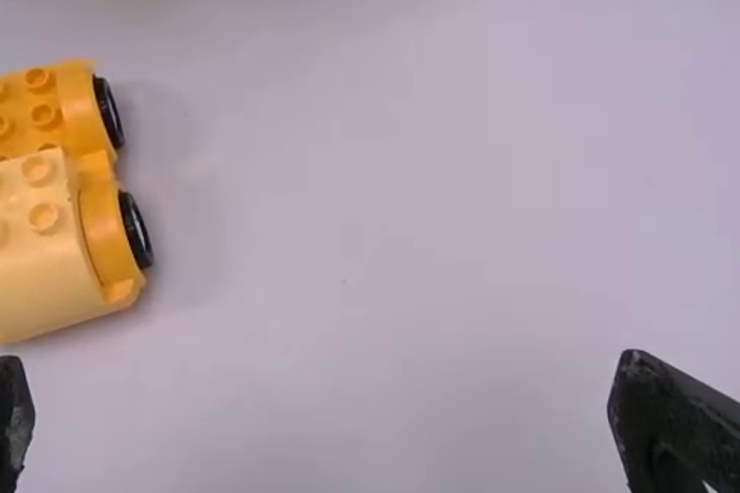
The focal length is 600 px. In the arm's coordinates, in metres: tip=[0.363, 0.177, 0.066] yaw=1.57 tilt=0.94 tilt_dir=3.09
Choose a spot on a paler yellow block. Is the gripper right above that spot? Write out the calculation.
Paler yellow block: at (46, 252)
Where the gripper would land: (302, 433)
Offset right in the image ~ -0.074 m
Offset up in the image ~ 0.045 m
Image right, in the arm's axes = (cos(yaw), sin(yaw)) = (cos(1.57), sin(1.57)) = (0.001, 1.000)
Image up, in the arm's axes = (-sin(yaw), cos(yaw)) = (-1.000, 0.001)
Move = offset right * image right + offset up * image up = -0.074 * (0.001, 1.000) + 0.045 * (-1.000, 0.001) = (-0.045, -0.074) m
Goal = tip + move = (0.363, 0.177) + (-0.045, -0.074) = (0.318, 0.103) m
Distance to move = sqrt((-0.045)**2 + (-0.074)**2) = 0.087 m
Lined up (within 0.02 m)? 0.087 >= 0.02, so no
